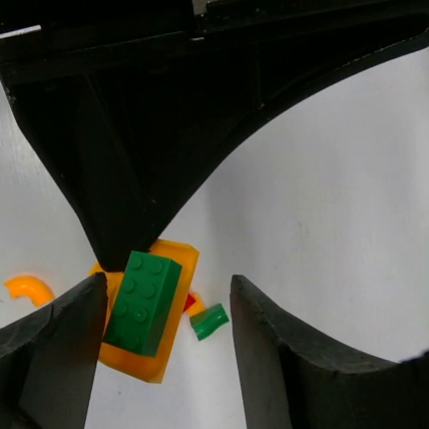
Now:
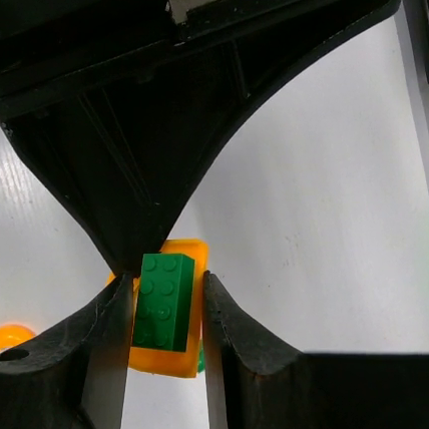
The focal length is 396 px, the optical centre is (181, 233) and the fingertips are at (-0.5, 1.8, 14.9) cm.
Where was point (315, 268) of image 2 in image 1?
[319, 259]
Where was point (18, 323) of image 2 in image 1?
[34, 275]
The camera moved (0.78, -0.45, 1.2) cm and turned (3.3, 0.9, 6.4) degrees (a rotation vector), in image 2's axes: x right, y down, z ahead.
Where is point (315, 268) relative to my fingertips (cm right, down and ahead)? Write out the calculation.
Same point in image 1: (319, 259)
Lens distortion: small
Corrected for the turn = (319, 259) rotated by (-3.3, -0.9, -6.4) degrees = (316, 267)
Shift in x = 316 − 315 = 1 px, too small to triangulate
Depth ≈ 35.2 cm
Right of the camera = (x − centre x) × depth / focal length = (315 − 181) × 35.2 / 396 = 11.9 cm
Down from the camera = (y − centre y) × depth / focal length = (268 − 233) × 35.2 / 396 = 3.1 cm
From the fingertips = (right, down, depth) − fingertips = (11.9, 3.1, 35.2) − (-0.5, 1.8, 14.9) = (12.4, 1.3, 20.3) cm
If I closed now, would that point be between the fingertips? no
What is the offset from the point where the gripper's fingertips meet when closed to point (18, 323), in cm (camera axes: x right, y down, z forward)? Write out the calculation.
Same point in image 1: (34, 275)
Lens distortion: small
Corrected for the turn = (34, 275) rotated by (-3.3, -0.9, -6.4) degrees = (33, 315)
Shift in x = 33 − 18 = 15 px
Pixels from centre = 33 − 181 = -148 px
Depth = (focal length × move right − pixels from centre × move ahead) / shift = (396 × 0.78 − (-148) × 1.2) / 15 = (308.88 − (-177.6)) / 15 = 486.48 / 15 = 32.4 cm
Right of the camera = (x − centre x) × depth / focal length = (18 − 181) × 32.4 / 396 = -13.3 cm
Down from the camera = (y − centre y) × depth / focal length = (323 − 233) × 32.4 / 396 = 7.4 cm
From the fingertips = (right, down, depth) − fingertips = (-13.3, 7.4, 32.4) − (-0.5, 1.8, 14.9) = (-12.8, 5.6, 17.5) cm
If I closed now, would that point be between the fingertips? no
